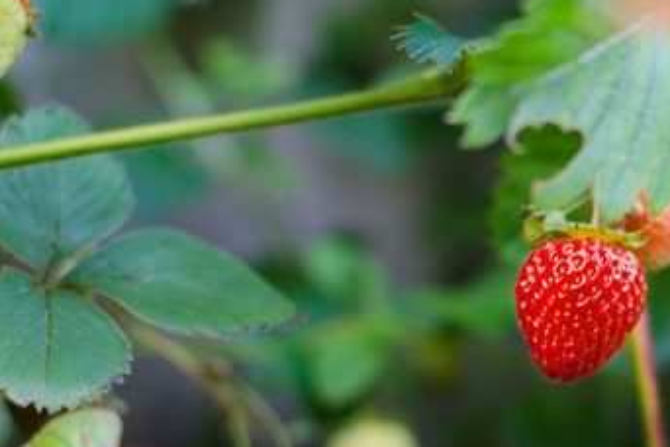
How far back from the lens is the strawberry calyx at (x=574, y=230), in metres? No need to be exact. about 0.33 metres
